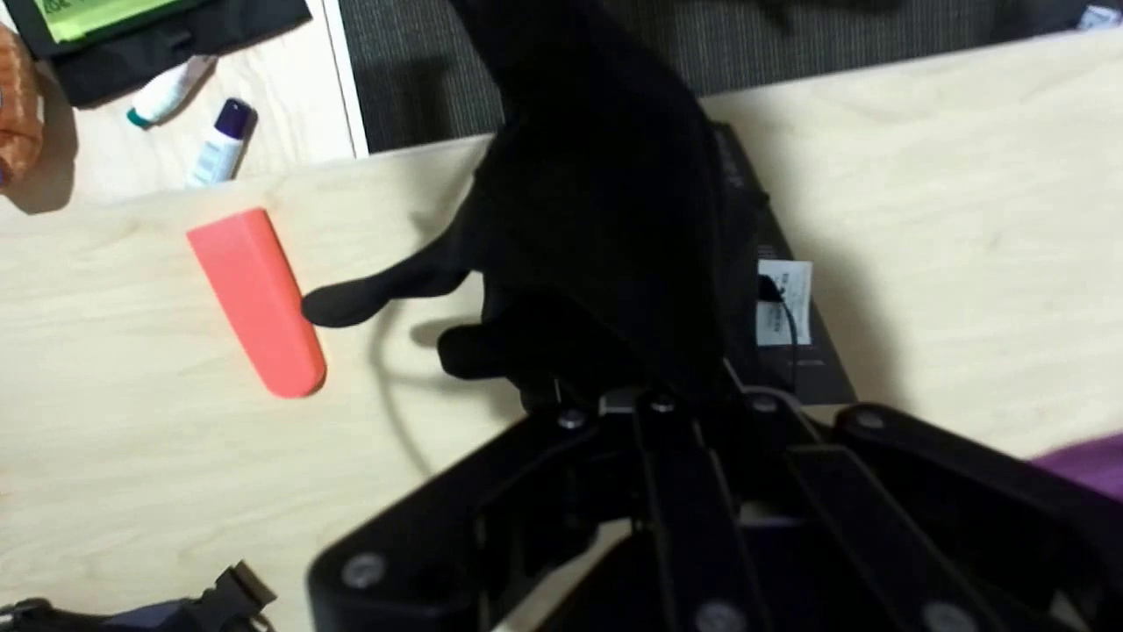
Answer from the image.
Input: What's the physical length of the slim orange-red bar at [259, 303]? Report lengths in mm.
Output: 107 mm.
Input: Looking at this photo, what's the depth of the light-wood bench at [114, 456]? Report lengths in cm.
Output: 40.6 cm.
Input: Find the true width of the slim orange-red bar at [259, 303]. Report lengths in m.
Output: 0.042 m.
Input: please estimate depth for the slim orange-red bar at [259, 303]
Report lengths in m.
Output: 0.354 m.
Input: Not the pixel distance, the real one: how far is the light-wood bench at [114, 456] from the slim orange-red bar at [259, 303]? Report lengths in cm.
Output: 15.9 cm.
